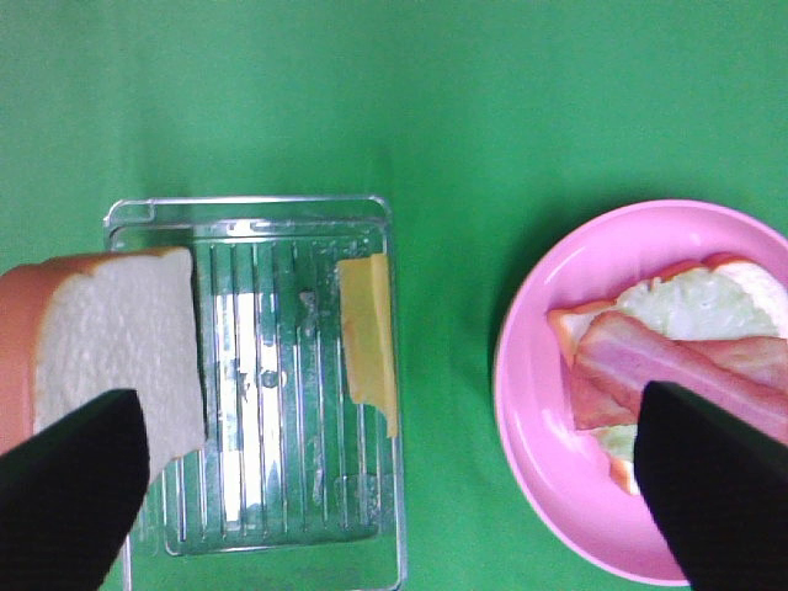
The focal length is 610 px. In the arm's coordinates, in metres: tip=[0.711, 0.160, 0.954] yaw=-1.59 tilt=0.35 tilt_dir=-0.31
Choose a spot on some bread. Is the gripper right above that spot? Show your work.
Bread: at (94, 325)
Spot straight below the gripper: (343, 313)
Error right in the picture ≈ -0.097 m
Error up in the picture ≈ 0.005 m
Picture right, in the arm's axes = (cos(yaw), sin(yaw)) = (cos(-1.59), sin(-1.59)) = (-0.019, -1.000)
Picture up, in the arm's axes = (-sin(yaw), cos(yaw)) = (1.000, -0.019)
Move = error right · picture right + error up · picture up = -0.097 · (-0.019, -1.000) + 0.005 · (1.000, -0.019) = (0.007, 0.097) m
New position = tip + move = (0.711, 0.160) + (0.007, 0.097) = (0.718, 0.257) m
Length of the move = √(0.007² + 0.097²) = 0.097 m
Lined up (within 0.02 m)? 0.097 ≥ 0.02, so no
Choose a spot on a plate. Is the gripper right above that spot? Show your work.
Plate: at (624, 245)
Spot straight below the gripper: (343, 313)
Error right in the picture ≈ 0.159 m
Error up in the picture ≈ 0.039 m
Picture right, in the arm's axes = (cos(yaw), sin(yaw)) = (cos(-1.59), sin(-1.59)) = (-0.019, -1.000)
Picture up, in the arm's axes = (-sin(yaw), cos(yaw)) = (1.000, -0.019)
Move = error right · picture right + error up · picture up = 0.159 · (-0.019, -1.000) + 0.039 · (1.000, -0.019) = (0.036, -0.160) m
New position = tip + move = (0.711, 0.160) + (0.036, -0.160) = (0.747, 0.000) m
Length of the move = √(0.036² + (-0.160)²) = 0.164 m
Lined up (within 0.02 m)? 0.164 ≥ 0.02, so no
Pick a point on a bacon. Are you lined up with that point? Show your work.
Bacon: at (622, 356)
Spot straight below the gripper: (343, 313)
Error right in the picture ≈ 0.146 m
Error up in the picture ≈ -0.019 m
Picture right, in the arm's axes = (cos(yaw), sin(yaw)) = (cos(-1.59), sin(-1.59)) = (-0.019, -1.000)
Picture up, in the arm's axes = (-sin(yaw), cos(yaw)) = (1.000, -0.019)
Move = error right · picture right + error up · picture up = 0.146 · (-0.019, -1.000) + (-0.019) · (1.000, -0.019) = (-0.022, -0.146) m
New position = tip + move = (0.711, 0.160) + (-0.022, -0.146) = (0.689, 0.014) m
Length of the move = √((-0.022)² + (-0.146)²) = 0.148 m
Lined up (within 0.02 m)? 0.148 ≥ 0.02, so no
